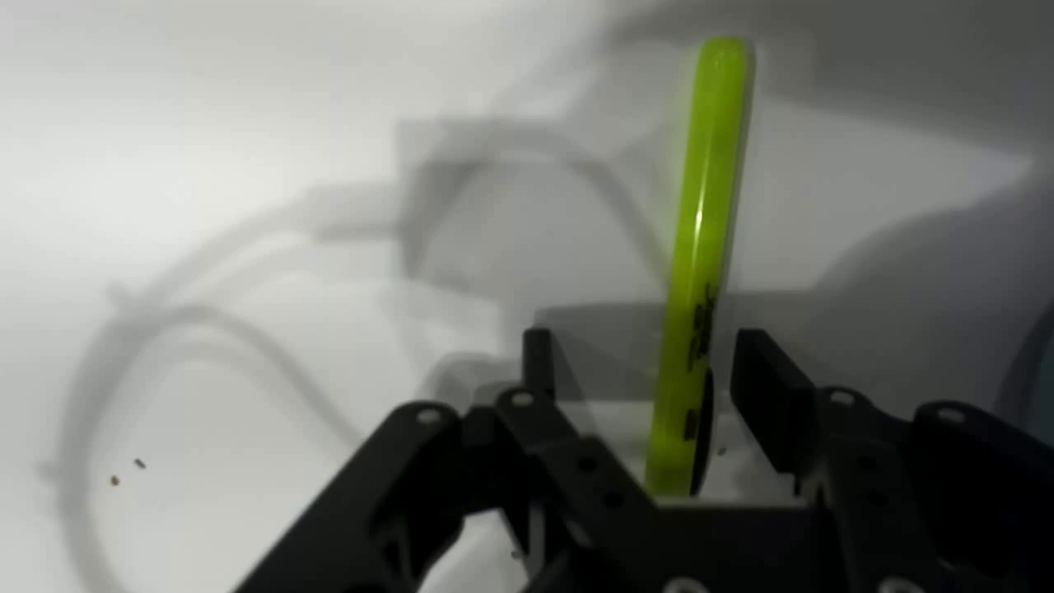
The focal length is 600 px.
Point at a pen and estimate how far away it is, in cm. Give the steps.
Pixel: (705, 223)
Edge pixels: (671, 265), (726, 271)
Apparent span = √((726 − 671)² + (271 − 265)²) = 55 px
Physical span ≈ 1.4 cm
Distance from the camera = focal length × physical span / apparent span = 600 × 1.4 / 55 = 15.3 cm
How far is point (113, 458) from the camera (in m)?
0.174
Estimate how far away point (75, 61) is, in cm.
14.6
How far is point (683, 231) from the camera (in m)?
0.150
